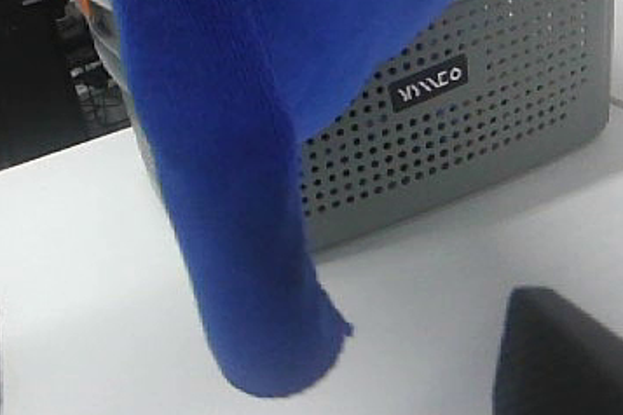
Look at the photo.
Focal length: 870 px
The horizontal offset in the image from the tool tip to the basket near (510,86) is 16 cm to the right.
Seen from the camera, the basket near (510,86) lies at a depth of 51 cm.
